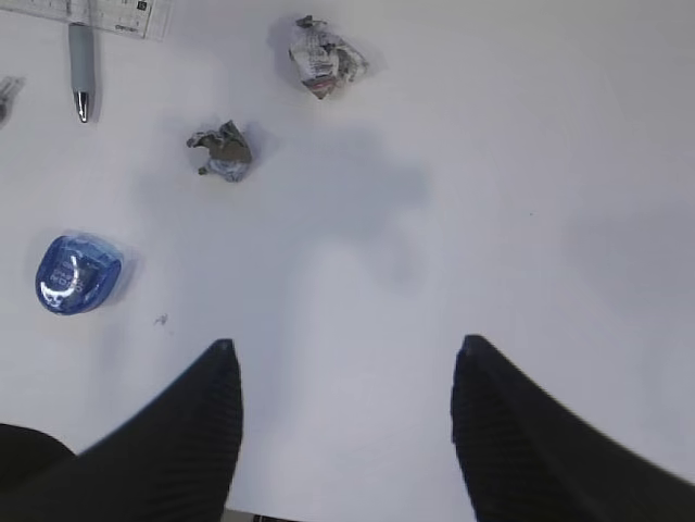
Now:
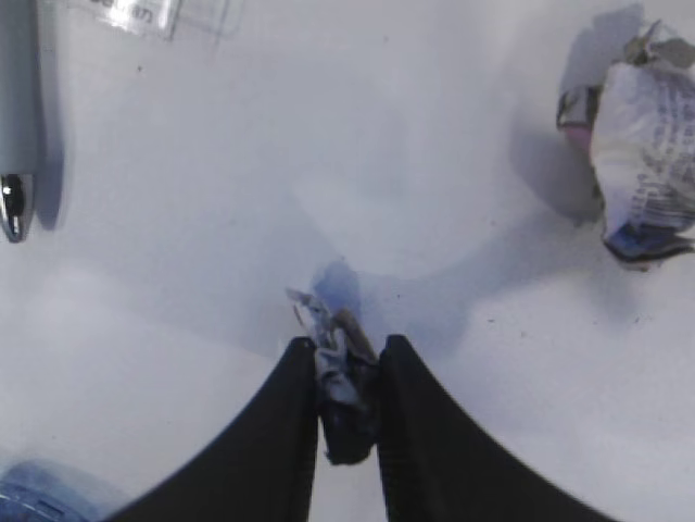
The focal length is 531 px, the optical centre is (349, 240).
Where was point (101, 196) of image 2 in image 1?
[117, 105]
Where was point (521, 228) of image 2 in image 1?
[286, 98]
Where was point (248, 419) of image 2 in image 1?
on the gripper
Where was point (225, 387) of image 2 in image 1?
[173, 183]
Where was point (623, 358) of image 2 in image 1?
[339, 146]
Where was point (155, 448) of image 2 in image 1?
[142, 218]
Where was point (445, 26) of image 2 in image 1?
[243, 29]
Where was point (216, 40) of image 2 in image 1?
[160, 42]
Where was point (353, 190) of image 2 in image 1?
[218, 91]
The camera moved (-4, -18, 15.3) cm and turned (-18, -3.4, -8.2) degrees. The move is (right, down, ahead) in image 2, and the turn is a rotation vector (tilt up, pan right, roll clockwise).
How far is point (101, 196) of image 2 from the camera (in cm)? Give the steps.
Match in image 1: (117, 105)
Lens distortion: small
With the camera's turn undone = (117, 105) rotated by (18, 3.4, 8.2) degrees = (158, -125)
Parallax in y = -125 − 196 = -321 px
Pixels from centre = -125 − 240 = -365 px
Depth = (focal length × move down − pixels from centre × move ahead) ÷ parallax = (531 × (-18) − (-365) × 15.3) ÷ (-321) = (-9558 − (-5584.5)) ÷ (-321) = -3973.5 ÷ (-321) = 12.4 cm
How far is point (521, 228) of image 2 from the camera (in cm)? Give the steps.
Match in image 1: (286, 98)
Lens distortion: small
With the camera's turn undone = (286, 98) rotated by (18, 3.4, 8.2) degrees = (348, -110)
Parallax in y = -110 − 228 = -338 px
Pixels from centre = -110 − 240 = -350 px
Depth = (focal length × move down − pixels from centre × move ahead) ÷ parallax = (531 × (-18) − (-350) × 15.3) ÷ (-338) = (-9558 − (-5355)) ÷ (-338) = -4203 ÷ (-338) = 12.4 cm
